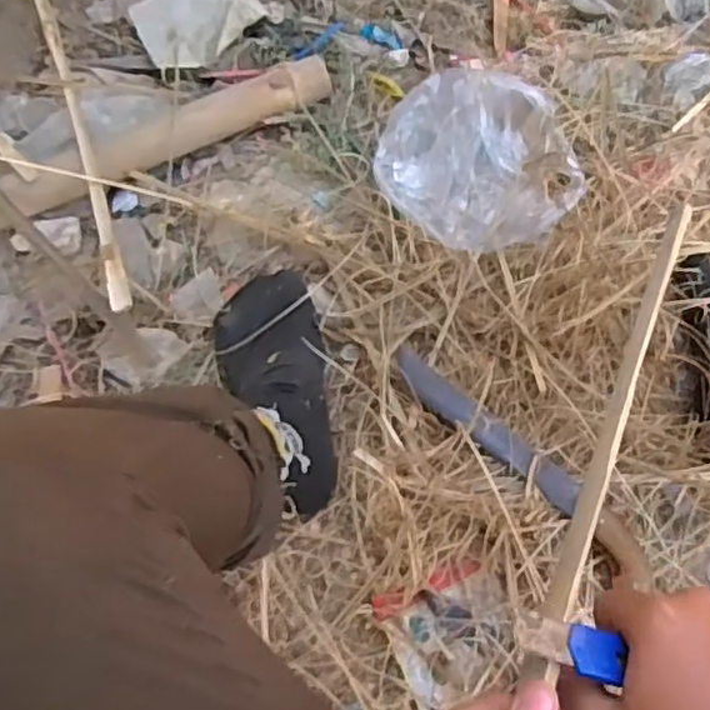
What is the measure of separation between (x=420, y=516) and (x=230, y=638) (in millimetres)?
354

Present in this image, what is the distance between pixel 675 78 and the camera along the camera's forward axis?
860 millimetres

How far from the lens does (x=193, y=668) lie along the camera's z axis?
324mm

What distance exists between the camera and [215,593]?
35.2 cm

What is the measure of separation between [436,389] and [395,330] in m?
0.076

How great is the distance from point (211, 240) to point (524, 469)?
42.6 centimetres

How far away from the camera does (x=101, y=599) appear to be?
1.043 feet

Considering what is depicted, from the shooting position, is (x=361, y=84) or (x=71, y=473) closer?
(x=71, y=473)

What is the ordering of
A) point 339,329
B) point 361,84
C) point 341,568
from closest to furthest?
point 341,568 < point 339,329 < point 361,84

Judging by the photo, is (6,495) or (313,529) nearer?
(6,495)

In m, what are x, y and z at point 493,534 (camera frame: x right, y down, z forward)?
(0.129, 0.162, 0.667)

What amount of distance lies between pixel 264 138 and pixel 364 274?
21.9cm

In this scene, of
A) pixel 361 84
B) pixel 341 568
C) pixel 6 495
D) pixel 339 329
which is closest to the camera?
pixel 6 495

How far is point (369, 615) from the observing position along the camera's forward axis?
2.271ft

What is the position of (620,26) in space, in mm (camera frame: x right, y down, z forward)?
(339, -415, 895)

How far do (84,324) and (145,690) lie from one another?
0.583 m

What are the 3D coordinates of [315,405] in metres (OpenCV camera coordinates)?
(-0.028, 0.047, 0.713)

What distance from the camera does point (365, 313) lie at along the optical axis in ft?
2.610

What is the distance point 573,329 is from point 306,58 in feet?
1.458

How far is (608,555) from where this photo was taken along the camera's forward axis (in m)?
0.668

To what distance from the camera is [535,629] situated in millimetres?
323

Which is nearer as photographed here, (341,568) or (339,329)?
(341,568)

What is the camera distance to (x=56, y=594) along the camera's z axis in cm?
31.1
